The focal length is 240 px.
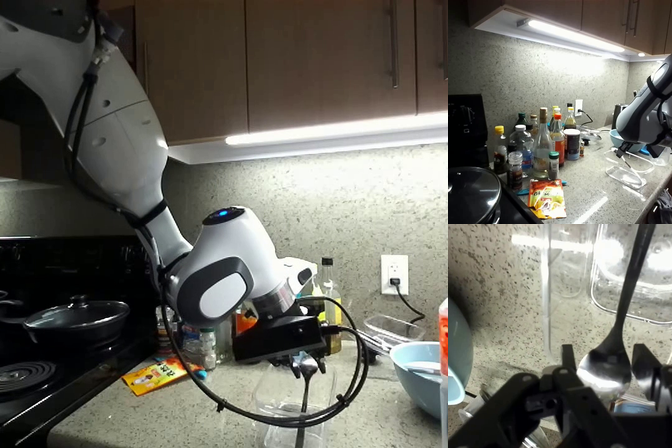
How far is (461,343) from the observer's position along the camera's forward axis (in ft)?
0.90

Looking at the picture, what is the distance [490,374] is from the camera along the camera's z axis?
1.518ft

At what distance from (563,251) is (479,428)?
17.5 cm

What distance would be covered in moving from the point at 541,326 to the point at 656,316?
13.6 centimetres

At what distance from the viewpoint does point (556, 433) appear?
0.58 m

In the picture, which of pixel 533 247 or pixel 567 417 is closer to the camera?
pixel 567 417

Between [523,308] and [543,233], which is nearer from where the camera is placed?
[543,233]

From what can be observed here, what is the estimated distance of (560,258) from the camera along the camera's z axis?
227 mm

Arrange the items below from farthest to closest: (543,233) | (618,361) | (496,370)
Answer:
(496,370)
(543,233)
(618,361)

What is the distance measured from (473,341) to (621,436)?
35.3 centimetres

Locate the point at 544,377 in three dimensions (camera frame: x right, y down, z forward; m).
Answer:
(-0.008, 0.022, 0.127)

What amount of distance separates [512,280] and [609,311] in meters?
0.11

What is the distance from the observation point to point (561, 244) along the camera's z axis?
0.707ft

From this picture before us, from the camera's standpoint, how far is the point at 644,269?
8.19 inches

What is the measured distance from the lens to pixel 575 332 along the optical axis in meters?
0.30

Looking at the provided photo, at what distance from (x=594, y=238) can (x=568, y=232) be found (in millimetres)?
23

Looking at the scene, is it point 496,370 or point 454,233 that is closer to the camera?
point 454,233

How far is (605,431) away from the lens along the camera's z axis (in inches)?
3.04

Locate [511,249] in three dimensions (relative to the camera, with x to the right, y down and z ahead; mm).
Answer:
(-47, -83, 237)

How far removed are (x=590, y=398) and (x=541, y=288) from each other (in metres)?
0.18

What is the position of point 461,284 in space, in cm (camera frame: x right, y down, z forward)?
(-12.0, -6.3, 29.8)

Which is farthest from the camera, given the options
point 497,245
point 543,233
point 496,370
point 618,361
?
point 496,370

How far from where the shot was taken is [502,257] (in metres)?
0.25
